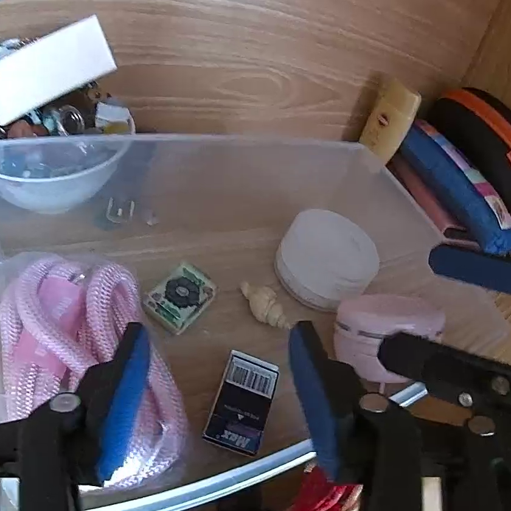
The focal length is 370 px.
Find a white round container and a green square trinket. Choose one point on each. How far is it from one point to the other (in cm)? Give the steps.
White round container: at (328, 264), depth ≈ 21.7 cm
Green square trinket: at (182, 294), depth ≈ 19.3 cm
Difference in the image plane ≈ 8.5 cm
Depth difference = 21.7 - 19.3 = 2.4 cm
Distance = √(difference in the image plane² + depth difference²) = √(8.5² + 2.4²) = 8.8 cm
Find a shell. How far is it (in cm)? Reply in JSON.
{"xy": [267, 303], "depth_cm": 21.5}
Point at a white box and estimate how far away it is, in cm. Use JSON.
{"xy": [48, 66], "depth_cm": 16.6}
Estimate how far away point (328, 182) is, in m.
0.259
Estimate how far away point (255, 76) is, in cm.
30.1
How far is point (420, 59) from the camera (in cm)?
34.4
